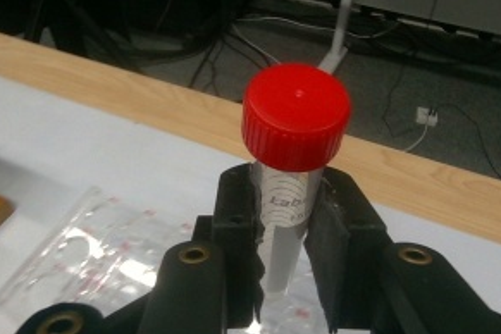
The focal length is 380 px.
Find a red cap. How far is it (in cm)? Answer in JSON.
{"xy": [295, 98], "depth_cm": 6.0}
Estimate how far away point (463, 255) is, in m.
0.281
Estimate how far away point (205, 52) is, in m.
1.656
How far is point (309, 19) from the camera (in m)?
1.865
